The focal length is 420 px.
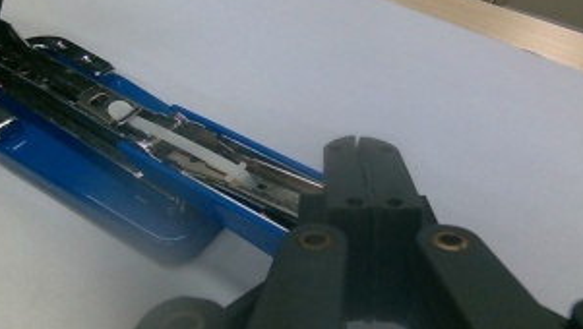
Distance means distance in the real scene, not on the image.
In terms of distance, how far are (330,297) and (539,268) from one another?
0.419 feet

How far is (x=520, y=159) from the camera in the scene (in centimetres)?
18.4

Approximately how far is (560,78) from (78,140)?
0.246 m

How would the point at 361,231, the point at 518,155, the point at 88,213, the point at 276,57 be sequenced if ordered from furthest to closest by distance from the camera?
1. the point at 276,57
2. the point at 518,155
3. the point at 88,213
4. the point at 361,231

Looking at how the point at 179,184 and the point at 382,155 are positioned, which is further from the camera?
the point at 179,184

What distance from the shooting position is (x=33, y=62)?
169mm

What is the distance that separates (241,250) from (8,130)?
0.321ft

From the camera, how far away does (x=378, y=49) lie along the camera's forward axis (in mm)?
238

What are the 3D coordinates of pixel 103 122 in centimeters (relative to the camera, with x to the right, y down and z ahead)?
(-6.2, -1.4, 14.5)

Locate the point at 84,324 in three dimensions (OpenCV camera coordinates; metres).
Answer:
(-0.061, 0.047, 0.130)

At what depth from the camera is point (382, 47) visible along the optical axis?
0.787ft

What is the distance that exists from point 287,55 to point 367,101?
54 millimetres

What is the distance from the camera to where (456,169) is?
0.178 meters

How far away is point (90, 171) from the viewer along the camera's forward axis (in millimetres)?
154

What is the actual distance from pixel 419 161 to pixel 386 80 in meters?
0.058

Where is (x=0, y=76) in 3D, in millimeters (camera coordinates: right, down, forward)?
(-114, -35, 172)

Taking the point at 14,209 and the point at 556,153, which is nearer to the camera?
the point at 14,209

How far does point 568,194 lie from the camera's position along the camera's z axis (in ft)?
0.561

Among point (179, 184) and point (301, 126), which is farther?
point (301, 126)

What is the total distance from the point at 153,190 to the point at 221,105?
0.068 meters

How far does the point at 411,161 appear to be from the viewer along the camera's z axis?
180mm

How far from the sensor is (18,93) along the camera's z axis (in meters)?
0.167

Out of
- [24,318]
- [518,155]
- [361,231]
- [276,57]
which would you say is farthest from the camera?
[276,57]
